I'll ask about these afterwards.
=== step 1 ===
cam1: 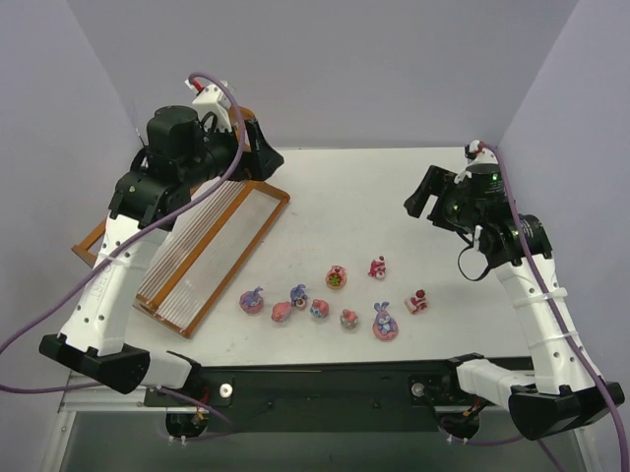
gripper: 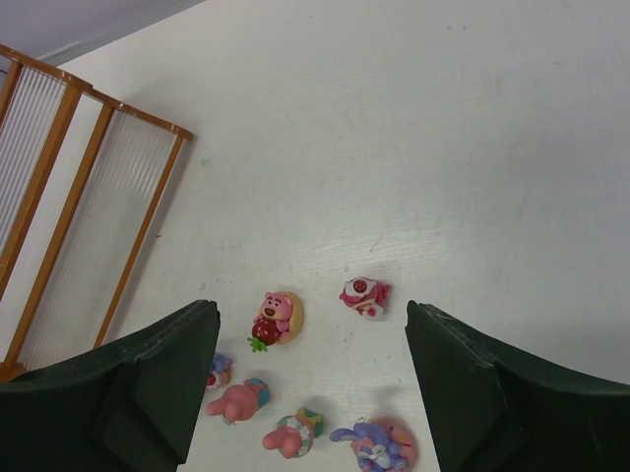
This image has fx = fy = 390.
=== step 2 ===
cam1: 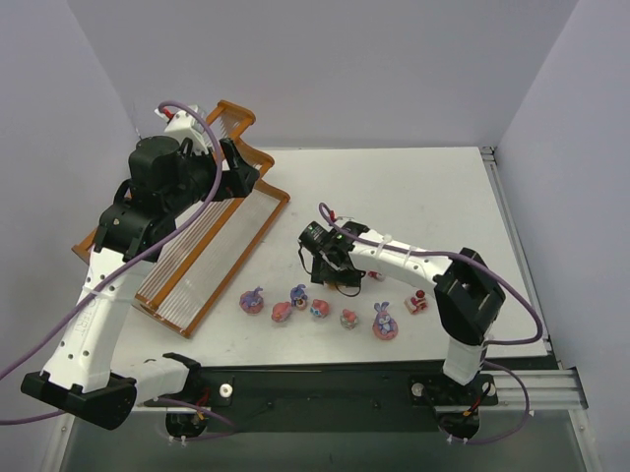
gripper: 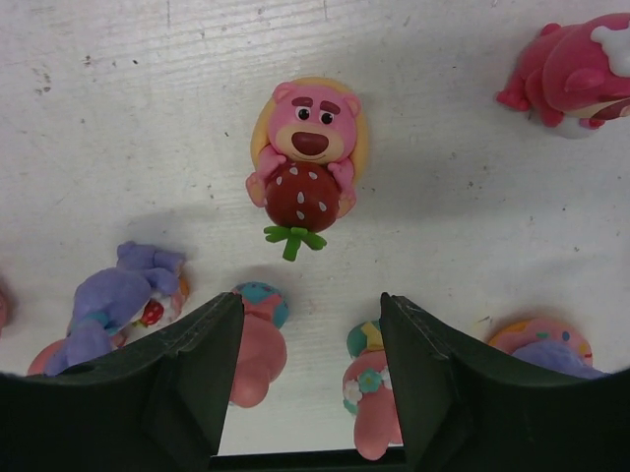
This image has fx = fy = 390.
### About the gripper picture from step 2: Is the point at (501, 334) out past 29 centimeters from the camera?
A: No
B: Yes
A

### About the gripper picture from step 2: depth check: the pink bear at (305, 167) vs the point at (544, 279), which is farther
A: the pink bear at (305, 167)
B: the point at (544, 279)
B

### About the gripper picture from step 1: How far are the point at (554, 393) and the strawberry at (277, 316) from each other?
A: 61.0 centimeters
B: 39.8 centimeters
B

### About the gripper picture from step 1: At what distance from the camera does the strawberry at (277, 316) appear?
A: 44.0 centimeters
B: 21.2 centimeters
A

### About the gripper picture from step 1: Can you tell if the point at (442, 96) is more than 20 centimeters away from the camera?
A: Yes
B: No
A

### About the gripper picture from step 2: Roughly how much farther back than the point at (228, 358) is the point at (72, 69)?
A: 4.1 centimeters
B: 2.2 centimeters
A

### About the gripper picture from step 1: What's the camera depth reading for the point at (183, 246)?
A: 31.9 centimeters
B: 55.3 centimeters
B

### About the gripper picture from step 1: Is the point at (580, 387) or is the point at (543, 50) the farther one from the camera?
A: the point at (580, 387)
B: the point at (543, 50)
B

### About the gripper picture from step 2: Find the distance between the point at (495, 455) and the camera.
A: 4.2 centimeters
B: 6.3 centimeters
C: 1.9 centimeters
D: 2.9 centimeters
B

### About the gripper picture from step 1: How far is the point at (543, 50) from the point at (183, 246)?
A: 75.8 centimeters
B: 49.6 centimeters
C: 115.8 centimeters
B

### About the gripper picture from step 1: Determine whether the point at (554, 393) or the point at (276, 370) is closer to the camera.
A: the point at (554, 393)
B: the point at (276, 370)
A

